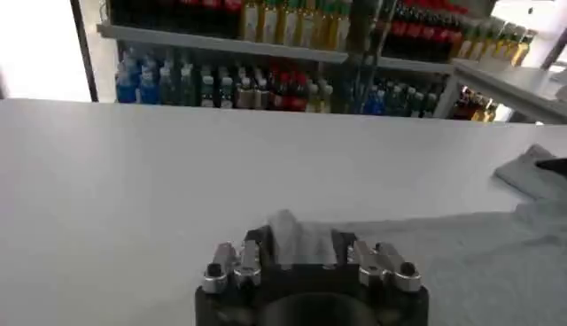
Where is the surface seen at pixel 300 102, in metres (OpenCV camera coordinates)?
(0.069, -0.273, 1.240)

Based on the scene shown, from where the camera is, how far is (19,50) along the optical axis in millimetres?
1455

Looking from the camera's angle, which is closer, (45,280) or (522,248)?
(45,280)

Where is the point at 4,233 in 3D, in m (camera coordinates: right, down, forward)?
(-0.191, 0.045, 0.199)

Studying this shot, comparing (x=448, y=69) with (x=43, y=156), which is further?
(x=448, y=69)

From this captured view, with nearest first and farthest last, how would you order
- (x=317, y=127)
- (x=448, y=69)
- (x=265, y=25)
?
(x=317, y=127) → (x=265, y=25) → (x=448, y=69)

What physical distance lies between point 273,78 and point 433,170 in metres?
0.944

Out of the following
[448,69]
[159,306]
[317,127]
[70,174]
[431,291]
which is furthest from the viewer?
[448,69]

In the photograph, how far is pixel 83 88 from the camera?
161.9 centimetres

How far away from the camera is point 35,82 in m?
1.546

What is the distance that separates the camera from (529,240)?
284 mm

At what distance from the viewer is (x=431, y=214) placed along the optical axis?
29.2 cm

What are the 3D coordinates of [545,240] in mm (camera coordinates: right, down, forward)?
(258, 73, 287)

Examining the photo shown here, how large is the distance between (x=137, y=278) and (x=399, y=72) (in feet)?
5.081

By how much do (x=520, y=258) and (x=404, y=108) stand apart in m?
1.249

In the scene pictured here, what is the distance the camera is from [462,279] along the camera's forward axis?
0.752 ft

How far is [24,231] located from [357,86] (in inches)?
45.08

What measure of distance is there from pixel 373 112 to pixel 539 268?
1.159 metres

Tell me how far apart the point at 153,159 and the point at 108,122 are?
95mm

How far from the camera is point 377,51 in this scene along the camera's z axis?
109.6 cm

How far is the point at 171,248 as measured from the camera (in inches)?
8.28

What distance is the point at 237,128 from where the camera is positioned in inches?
14.77

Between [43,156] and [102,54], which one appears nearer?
[43,156]
